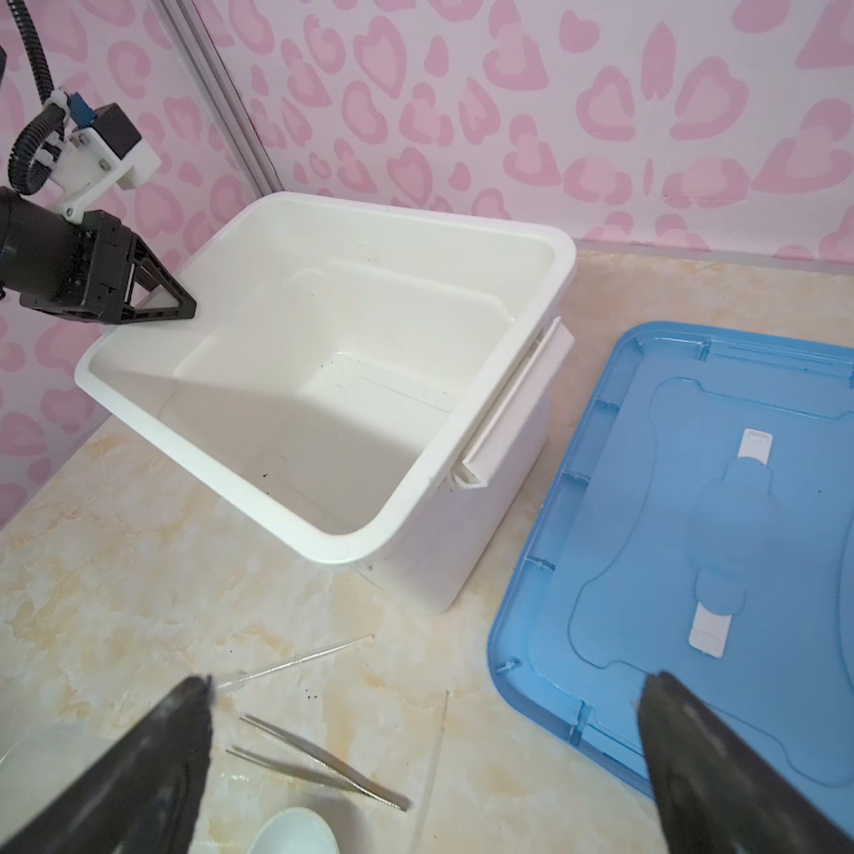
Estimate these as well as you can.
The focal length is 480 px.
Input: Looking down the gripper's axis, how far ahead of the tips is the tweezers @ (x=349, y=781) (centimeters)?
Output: 12.2 cm
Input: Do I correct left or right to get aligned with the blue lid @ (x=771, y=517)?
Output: right
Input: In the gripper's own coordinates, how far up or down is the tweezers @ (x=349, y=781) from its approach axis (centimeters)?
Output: 24.8 cm down
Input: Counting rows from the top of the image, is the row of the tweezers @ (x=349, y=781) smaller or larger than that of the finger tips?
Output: larger
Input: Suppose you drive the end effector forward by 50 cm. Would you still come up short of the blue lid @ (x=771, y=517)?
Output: nope
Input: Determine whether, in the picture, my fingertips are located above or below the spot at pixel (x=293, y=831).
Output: above
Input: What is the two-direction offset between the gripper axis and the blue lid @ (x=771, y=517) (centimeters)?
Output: 24.0 cm to the right, 11.0 cm down
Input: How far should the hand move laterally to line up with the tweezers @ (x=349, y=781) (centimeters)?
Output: 4.6 cm to the left
